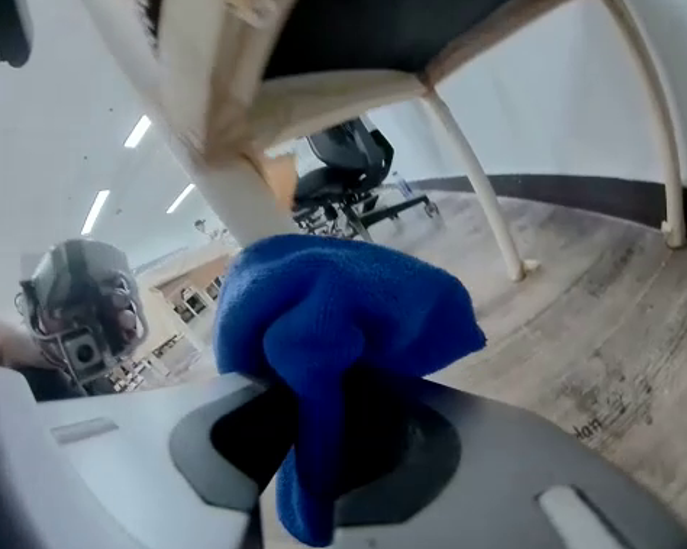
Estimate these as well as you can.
In camera coordinates, the spot at pixel column 151, row 320 has a depth of 1370 mm.
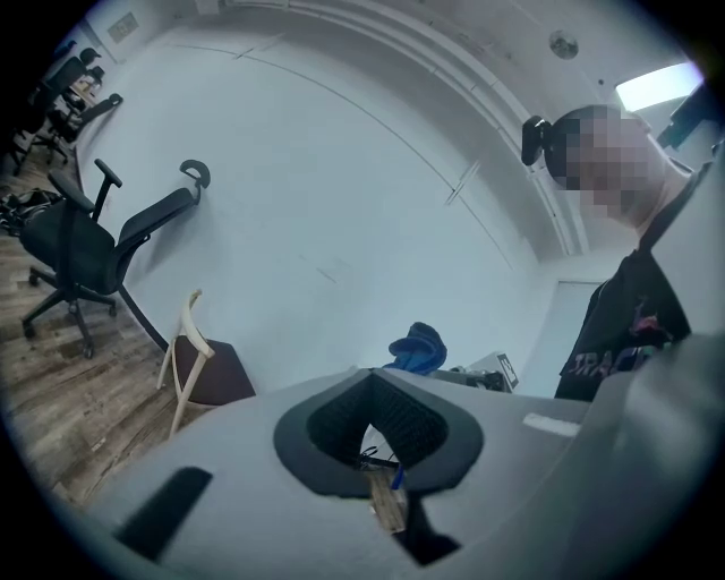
In camera coordinates, the spot at pixel column 291, row 381 has a depth of 918 mm.
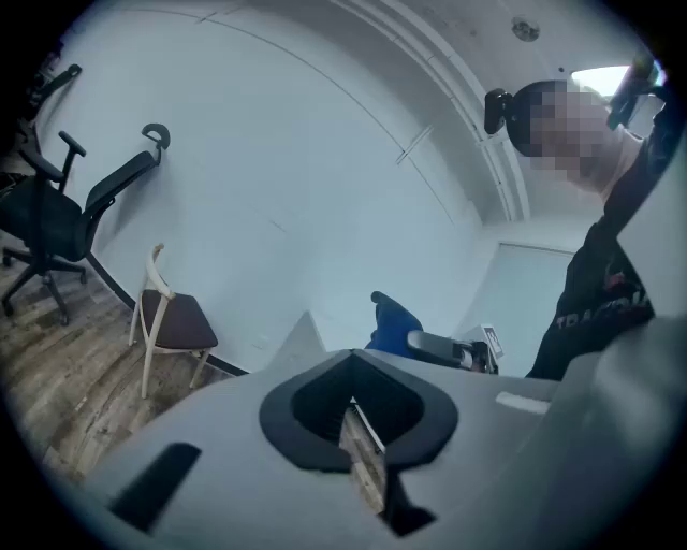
In camera coordinates, the spot at pixel column 244, row 262 has a depth of 882 mm.
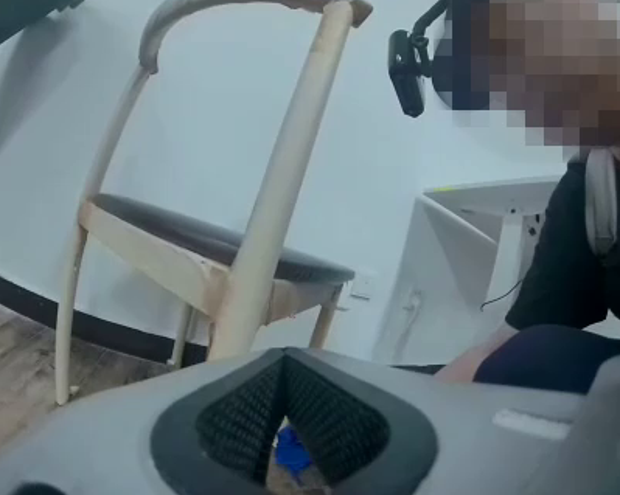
In camera coordinates, the spot at pixel column 359, row 38 has a depth of 727 mm.
